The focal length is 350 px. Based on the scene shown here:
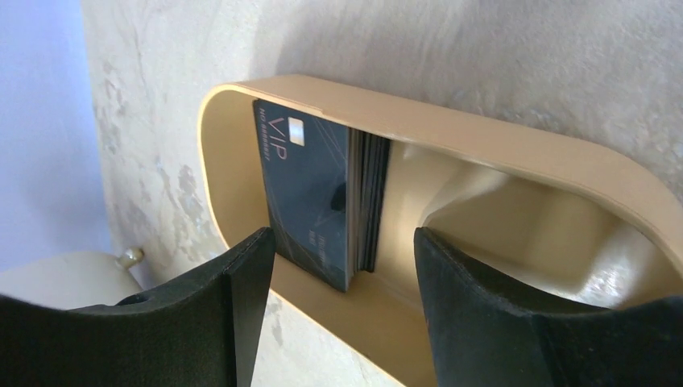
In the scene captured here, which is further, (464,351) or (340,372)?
(340,372)

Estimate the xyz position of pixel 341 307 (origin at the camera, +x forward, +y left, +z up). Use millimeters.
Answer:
(166, 3, -51)

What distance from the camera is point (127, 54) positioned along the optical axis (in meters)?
0.283

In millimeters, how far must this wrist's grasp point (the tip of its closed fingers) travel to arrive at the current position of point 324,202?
16

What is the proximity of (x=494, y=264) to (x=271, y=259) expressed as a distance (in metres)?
0.088

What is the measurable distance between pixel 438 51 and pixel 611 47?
5.1 cm

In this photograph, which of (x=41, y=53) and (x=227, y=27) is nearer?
(x=227, y=27)

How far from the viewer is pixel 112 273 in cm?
44.0

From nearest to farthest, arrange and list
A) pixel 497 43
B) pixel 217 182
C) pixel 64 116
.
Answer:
pixel 497 43 < pixel 217 182 < pixel 64 116

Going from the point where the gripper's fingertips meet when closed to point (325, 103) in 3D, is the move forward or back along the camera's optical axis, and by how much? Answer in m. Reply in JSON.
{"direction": "back", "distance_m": 0.030}

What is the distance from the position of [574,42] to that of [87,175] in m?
0.578

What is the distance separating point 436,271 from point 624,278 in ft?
0.192

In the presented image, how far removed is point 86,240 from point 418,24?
66.0 centimetres

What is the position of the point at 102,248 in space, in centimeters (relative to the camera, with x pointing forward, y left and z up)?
(61.5, 43.6, -8.7)

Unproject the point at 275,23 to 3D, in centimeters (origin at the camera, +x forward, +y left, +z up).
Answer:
(16.8, 3.5, 8.5)

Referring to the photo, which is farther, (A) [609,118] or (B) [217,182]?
(B) [217,182]

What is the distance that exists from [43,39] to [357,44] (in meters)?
0.370

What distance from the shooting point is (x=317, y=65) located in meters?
0.161

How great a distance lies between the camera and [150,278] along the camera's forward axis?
49.7cm

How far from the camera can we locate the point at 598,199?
0.237 feet

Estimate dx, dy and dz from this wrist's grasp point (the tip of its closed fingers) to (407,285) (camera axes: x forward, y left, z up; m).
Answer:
(0.019, -0.030, -0.026)

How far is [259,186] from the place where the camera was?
191mm

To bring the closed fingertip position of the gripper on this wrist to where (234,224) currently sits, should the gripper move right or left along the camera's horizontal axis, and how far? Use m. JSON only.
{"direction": "left", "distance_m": 0.060}

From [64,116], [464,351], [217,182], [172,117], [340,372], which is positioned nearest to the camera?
[464,351]

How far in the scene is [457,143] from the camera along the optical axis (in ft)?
0.304

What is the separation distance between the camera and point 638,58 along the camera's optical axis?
9.1cm

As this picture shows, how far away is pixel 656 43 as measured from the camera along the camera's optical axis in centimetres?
8.8
